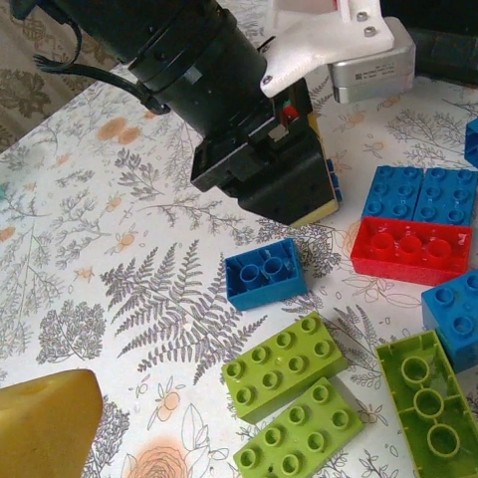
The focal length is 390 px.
If the long red lego at (408, 251) gets towed away from the middle of the image, which side goes first, left or right? Return JSON.
Answer: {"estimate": "right"}
If I poke the blue lego at (477, 326) on its left side, will it slide toward the centre of the photo? Return JSON.
Answer: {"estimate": "no"}
Hit the green lego at (446, 443) sideways toward the nearest side edge of the frame. Which way is that, left or right? Return JSON.
Answer: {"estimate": "right"}
